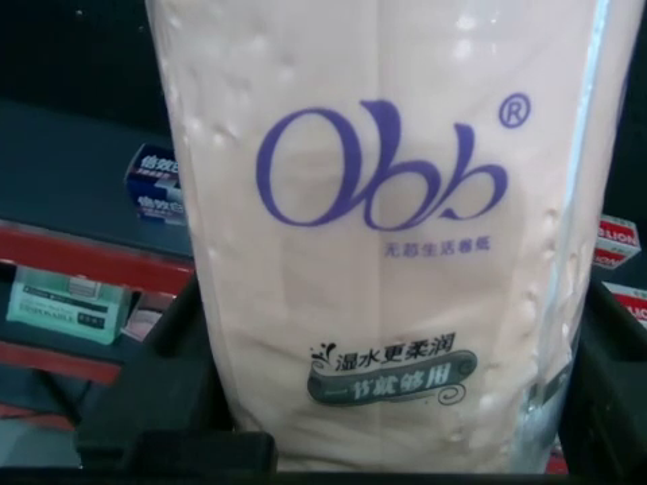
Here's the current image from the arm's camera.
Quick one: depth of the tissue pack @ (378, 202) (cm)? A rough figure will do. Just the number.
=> 6
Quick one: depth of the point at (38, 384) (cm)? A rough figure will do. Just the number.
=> 112
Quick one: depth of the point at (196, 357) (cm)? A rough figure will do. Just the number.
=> 8
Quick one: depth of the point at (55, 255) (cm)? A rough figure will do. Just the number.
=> 41
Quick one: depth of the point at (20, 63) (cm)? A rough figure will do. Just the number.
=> 51
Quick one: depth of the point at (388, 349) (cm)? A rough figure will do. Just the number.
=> 7
